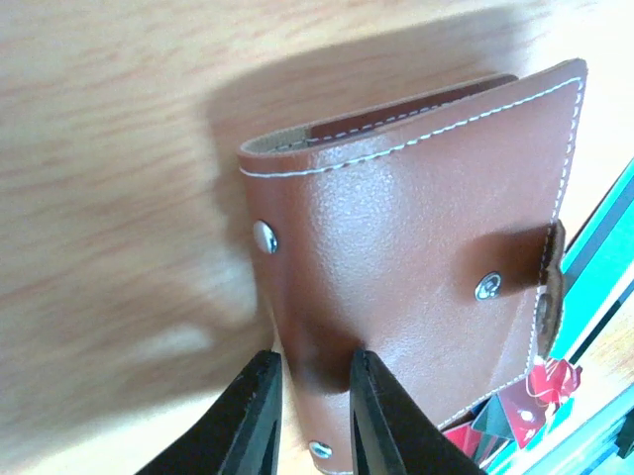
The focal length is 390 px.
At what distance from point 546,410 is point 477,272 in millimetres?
170

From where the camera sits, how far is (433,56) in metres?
0.08

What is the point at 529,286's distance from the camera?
11.0 centimetres

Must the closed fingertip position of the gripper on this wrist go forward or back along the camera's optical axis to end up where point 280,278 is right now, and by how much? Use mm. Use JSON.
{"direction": "back", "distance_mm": 19}

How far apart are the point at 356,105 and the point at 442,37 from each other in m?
0.02

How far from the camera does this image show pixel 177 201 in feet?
0.23

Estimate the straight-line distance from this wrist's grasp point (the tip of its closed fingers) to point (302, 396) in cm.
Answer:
0.7

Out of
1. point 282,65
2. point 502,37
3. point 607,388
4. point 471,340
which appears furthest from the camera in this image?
point 607,388

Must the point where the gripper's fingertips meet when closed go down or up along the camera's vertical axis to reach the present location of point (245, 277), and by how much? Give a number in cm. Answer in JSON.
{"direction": "up", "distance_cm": 2.5}

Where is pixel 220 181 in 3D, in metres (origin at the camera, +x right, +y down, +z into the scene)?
(-0.017, -0.010, 0.071)

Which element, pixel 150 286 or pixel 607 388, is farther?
pixel 607 388

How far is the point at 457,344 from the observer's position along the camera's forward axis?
4.22 inches

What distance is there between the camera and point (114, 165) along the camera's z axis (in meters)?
0.06

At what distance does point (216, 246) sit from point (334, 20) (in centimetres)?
4.7

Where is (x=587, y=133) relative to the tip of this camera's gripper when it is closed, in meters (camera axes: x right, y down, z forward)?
(0.087, -0.066, 0.027)

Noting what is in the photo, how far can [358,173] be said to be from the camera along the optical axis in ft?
0.22

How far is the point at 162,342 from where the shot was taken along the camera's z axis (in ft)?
0.26

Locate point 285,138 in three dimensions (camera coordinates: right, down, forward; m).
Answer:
(-0.005, -0.018, 0.072)

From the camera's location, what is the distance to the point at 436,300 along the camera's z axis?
0.09 metres

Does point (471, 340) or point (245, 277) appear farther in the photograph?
point (471, 340)

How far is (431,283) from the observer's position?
0.292 ft

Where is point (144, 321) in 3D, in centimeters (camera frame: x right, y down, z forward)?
(-3.3, 1.7, 7.6)

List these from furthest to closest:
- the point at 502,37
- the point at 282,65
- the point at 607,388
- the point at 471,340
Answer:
the point at 607,388
the point at 471,340
the point at 502,37
the point at 282,65

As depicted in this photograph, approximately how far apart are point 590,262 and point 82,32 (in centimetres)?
18.7

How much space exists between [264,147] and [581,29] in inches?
3.63

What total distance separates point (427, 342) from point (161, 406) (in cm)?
6.6

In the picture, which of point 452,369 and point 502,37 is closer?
point 502,37
